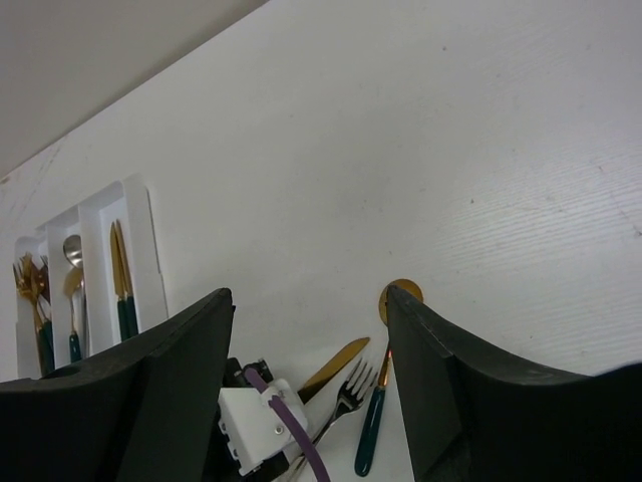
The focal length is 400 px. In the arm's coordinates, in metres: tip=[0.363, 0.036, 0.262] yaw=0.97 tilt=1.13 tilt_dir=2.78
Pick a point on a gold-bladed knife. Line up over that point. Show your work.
Gold-bladed knife: pixel (353, 348)
Spot straight below the gripper: (437, 310)
Gap right in the image: about -0.083 m
Gap up in the image: about -0.034 m
Image right, in the arm's axes = (cos(yaw), sin(yaw)) = (cos(0.97), sin(0.97)) = (0.565, 0.825)
Image up, in the arm's axes = (-sin(yaw), cos(yaw)) = (-0.825, 0.565)
Move = gap right * image right + gap up * image up = -0.083 * (0.565, 0.825) + (-0.034) * (-0.825, 0.565) = (-0.019, -0.088) m
New position = tip + move = (0.363, 0.036) + (-0.019, -0.088) = (0.344, -0.052) m
Distance to move = sqrt((-0.019)^2 + (-0.088)^2) = 0.090 m
Lined up before the move (within 0.02 m)? 0.090 >= 0.02, so no
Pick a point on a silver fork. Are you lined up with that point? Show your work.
Silver fork: pixel (353, 392)
Spot straight below the gripper: (437, 310)
Gap right in the image: about -0.084 m
Gap up in the image: about -0.075 m
Image right, in the arm's axes = (cos(yaw), sin(yaw)) = (cos(0.97), sin(0.97)) = (0.565, 0.825)
Image up, in the arm's axes = (-sin(yaw), cos(yaw)) = (-0.825, 0.565)
Move = gap right * image right + gap up * image up = -0.084 * (0.565, 0.825) + (-0.075) * (-0.825, 0.565) = (0.014, -0.112) m
New position = tip + move = (0.363, 0.036) + (0.014, -0.112) = (0.377, -0.076) m
Distance to move = sqrt(0.014^2 + (-0.112)^2) = 0.113 m
Lined up (within 0.02 m)? 0.113 >= 0.02, so no
